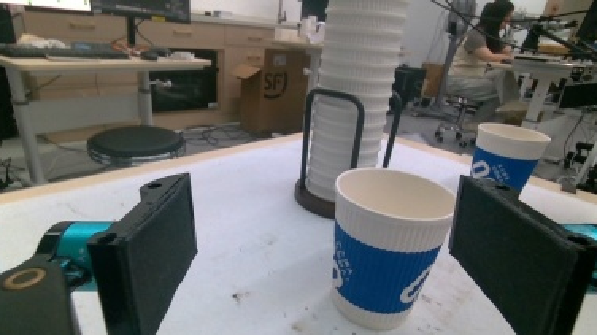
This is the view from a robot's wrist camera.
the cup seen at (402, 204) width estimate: 6.1 centimeters
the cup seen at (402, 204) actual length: 10.8 centimeters
